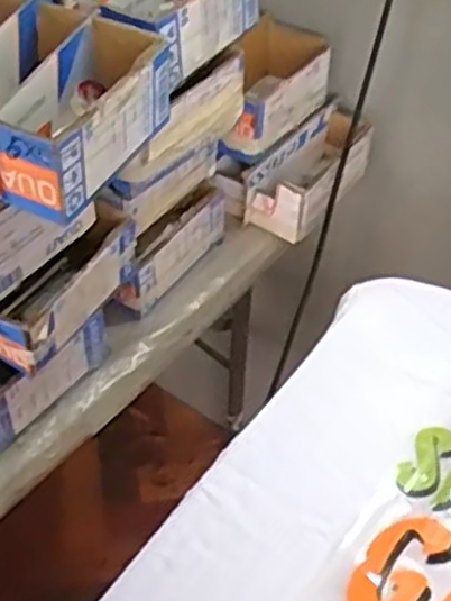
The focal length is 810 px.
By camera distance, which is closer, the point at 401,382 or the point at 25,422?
the point at 401,382

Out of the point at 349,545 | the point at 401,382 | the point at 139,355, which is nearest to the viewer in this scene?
the point at 349,545

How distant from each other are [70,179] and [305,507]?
27.1cm

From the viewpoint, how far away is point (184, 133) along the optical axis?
73.6 cm

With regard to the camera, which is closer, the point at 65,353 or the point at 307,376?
the point at 307,376

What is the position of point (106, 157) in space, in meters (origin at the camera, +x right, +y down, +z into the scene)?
(-0.087, -0.103, 0.575)

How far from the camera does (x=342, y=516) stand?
550mm

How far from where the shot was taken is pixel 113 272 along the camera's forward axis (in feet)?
2.37

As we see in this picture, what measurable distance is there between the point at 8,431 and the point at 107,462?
1.00m

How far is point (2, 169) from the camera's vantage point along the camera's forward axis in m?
0.55

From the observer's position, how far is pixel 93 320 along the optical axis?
2.479 ft

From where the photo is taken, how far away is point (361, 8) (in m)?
0.89

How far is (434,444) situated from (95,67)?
0.38m

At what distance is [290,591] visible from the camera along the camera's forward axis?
515 millimetres

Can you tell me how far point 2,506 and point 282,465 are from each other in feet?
0.93

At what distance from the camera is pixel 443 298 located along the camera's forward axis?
0.72m

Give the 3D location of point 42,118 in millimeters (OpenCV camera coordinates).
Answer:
(-139, -138, 599)

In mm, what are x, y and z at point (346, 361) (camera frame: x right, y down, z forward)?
(91, 46, 640)

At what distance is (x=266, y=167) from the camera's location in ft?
2.98

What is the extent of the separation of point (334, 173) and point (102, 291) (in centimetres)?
32.8

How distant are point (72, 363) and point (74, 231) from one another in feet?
0.45

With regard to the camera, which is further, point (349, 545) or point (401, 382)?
point (401, 382)

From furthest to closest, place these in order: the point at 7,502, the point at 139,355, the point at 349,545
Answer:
the point at 139,355
the point at 7,502
the point at 349,545
